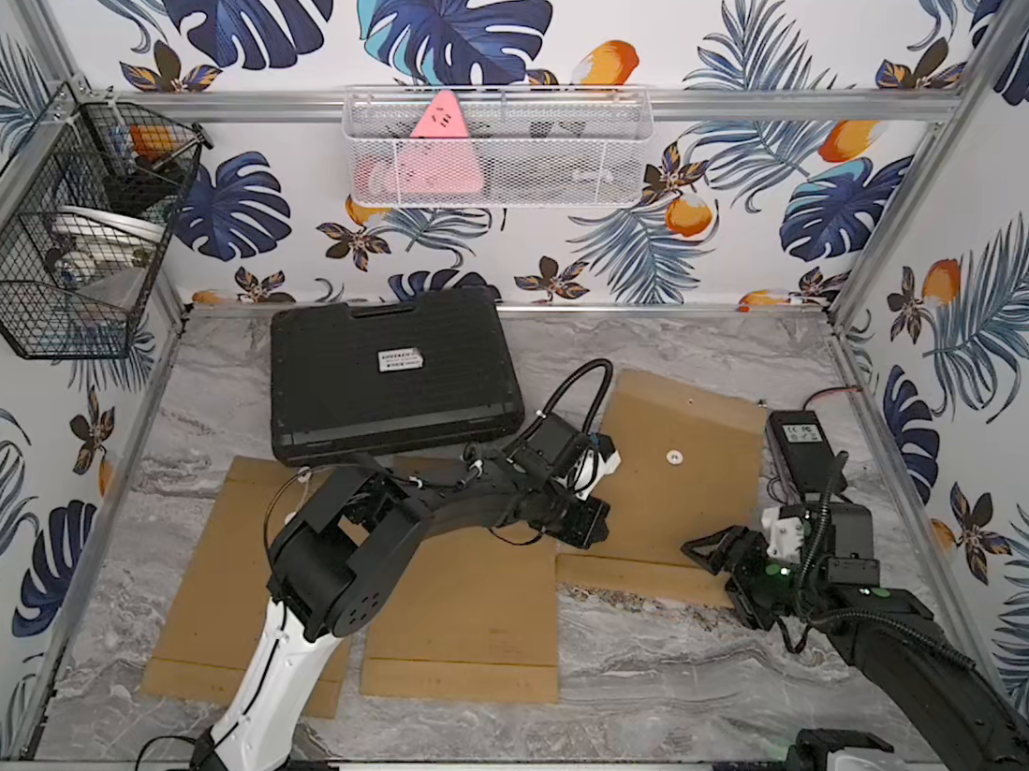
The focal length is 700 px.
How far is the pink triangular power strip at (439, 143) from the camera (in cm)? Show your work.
Physical size ≈ 12.9 cm
Opposite edges: (439, 92), (439, 194)
Apparent size = 194 − 92 = 102 px
Depth = focal length × physical size / apparent size = 700 × 12.9 / 102 = 88.5 cm
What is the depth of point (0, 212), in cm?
78.5
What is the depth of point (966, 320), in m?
0.956
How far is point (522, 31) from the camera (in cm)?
88.6
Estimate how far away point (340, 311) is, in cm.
113.0
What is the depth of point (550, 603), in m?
0.910
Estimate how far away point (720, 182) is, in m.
1.072
